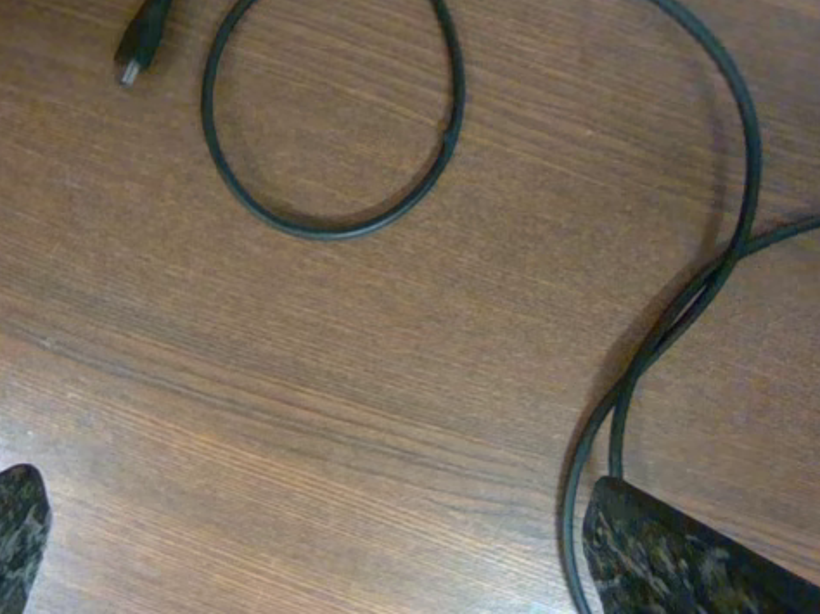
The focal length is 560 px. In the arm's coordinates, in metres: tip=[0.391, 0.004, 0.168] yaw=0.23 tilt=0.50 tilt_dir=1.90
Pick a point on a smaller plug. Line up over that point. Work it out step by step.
Smaller plug: at (140, 42)
Where the gripper would land: (344, 387)
Error right in the picture ≈ -0.098 m
Error up in the picture ≈ 0.163 m
Picture right, in the arm's axes = (cos(yaw), sin(yaw)) = (cos(0.23), sin(0.23)) = (0.974, 0.228)
Picture up, in the arm's axes = (-sin(yaw), cos(yaw)) = (-0.228, 0.974)
Move = error right × picture right + error up × picture up = -0.098 × (0.974, 0.228) + 0.163 × (-0.228, 0.974) = (-0.133, 0.136) m
Goal = tip + move = (0.391, 0.004) + (-0.133, 0.136) = (0.258, 0.140) m
Length of the move = √((-0.133)² + 0.136²) = 0.190 m
Lined up already (within 0.02 m)? 0.190 ≥ 0.02, so no
